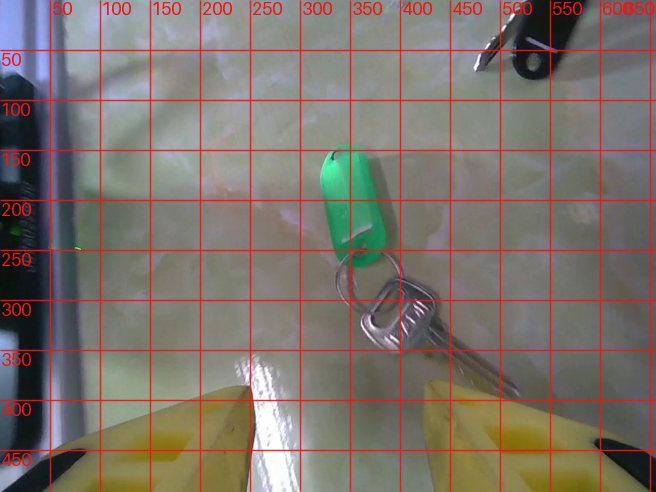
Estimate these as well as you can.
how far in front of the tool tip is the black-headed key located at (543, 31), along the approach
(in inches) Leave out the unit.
3.7
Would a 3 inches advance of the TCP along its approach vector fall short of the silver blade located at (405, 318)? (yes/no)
no
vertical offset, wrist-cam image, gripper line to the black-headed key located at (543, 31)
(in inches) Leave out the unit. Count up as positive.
3.3
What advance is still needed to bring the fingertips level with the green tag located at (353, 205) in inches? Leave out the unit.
2.7
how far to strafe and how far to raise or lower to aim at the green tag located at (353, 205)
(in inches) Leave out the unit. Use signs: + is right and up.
(0.2, 1.0)
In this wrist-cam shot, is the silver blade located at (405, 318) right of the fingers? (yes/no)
yes
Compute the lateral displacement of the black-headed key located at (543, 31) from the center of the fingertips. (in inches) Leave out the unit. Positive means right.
3.0
